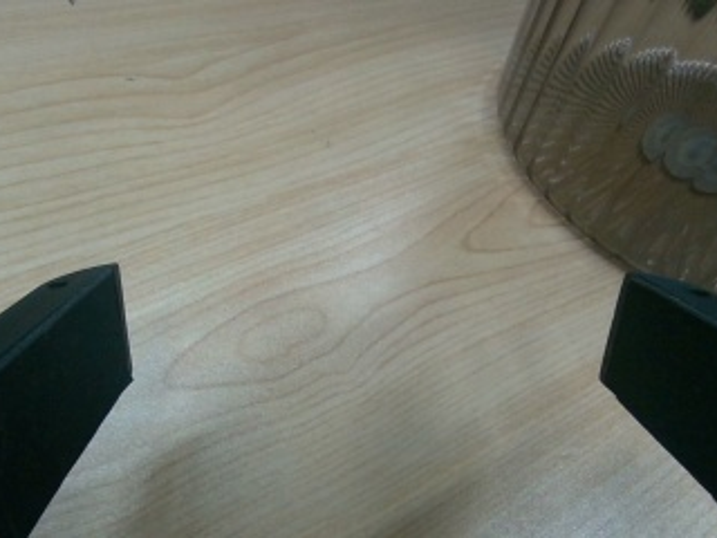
(1) How far back from the lens is the surface at (572,54)?
Options: 14.9 cm | 30.5 cm
Solution: 14.9 cm
(2) How far back from the lens is the surface at (332,507)?
Options: 10.6 cm | 36.8 cm | 68.4 cm | 19.8 cm
Solution: 10.6 cm
(3) How far back from the lens is the surface at (469,63)?
Options: 11.5 cm | 44.2 cm | 22.5 cm | 86.6 cm
Solution: 22.5 cm
(4) How far back from the lens is the surface at (263,281)?
Options: 1.9 cm | 13.8 cm | 3.7 cm | 7.1 cm
Solution: 13.8 cm
(5) How far back from the lens is the surface at (281,507)?
Options: 22.7 cm | 10.5 cm | 4.8 cm
Solution: 10.5 cm
